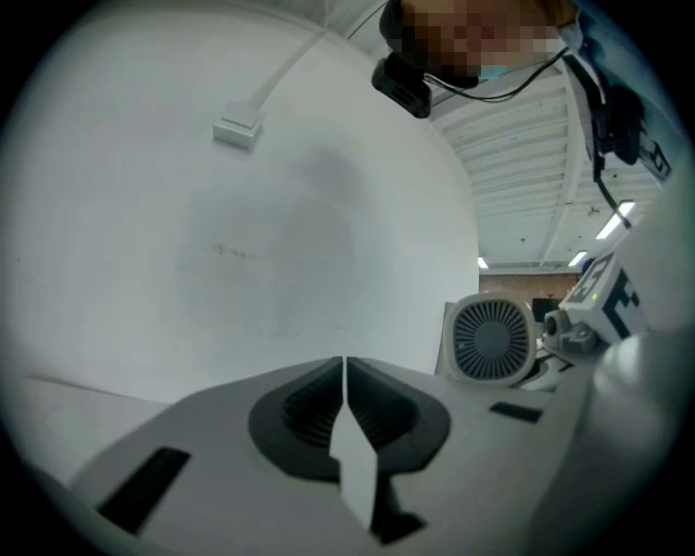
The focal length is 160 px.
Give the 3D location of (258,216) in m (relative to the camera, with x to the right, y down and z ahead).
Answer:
(-0.171, -0.120, 0.283)

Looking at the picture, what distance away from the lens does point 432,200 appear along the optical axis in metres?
0.717

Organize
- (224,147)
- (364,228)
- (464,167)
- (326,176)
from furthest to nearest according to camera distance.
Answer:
(464,167)
(364,228)
(326,176)
(224,147)

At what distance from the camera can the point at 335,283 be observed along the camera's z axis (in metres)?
0.388

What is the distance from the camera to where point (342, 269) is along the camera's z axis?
1.313 ft

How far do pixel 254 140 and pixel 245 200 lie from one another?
0.142 meters

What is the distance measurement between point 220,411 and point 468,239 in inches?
60.37

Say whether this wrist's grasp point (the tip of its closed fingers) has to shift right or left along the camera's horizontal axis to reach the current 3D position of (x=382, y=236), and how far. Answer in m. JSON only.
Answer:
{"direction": "right", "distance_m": 0.099}

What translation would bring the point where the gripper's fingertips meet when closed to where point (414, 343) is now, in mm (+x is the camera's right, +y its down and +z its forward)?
(262, 211, 502)

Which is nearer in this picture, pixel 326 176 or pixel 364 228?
pixel 326 176

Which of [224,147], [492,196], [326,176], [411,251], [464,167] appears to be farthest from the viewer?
[492,196]

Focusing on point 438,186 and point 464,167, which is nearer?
point 438,186

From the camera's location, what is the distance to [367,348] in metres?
0.455

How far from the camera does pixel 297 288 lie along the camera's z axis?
13.12 inches

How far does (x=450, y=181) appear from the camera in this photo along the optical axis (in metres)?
0.933

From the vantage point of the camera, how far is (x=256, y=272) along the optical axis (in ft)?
0.937

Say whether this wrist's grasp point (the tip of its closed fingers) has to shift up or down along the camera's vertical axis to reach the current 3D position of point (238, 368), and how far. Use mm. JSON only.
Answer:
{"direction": "down", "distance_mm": 121}

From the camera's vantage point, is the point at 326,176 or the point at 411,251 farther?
the point at 411,251

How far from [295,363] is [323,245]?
0.272 m

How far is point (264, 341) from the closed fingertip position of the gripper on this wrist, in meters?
0.261

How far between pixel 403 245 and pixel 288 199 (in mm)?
403

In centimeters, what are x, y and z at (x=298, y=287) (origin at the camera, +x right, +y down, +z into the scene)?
(-10.4, 1.8, 33.5)

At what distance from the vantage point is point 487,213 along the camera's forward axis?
2111mm

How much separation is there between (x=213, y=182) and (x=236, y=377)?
37.3 centimetres

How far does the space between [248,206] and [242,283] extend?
147 millimetres

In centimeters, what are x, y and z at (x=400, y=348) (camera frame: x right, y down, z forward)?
(19.0, 25.2, 55.3)

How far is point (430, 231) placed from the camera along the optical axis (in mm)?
686
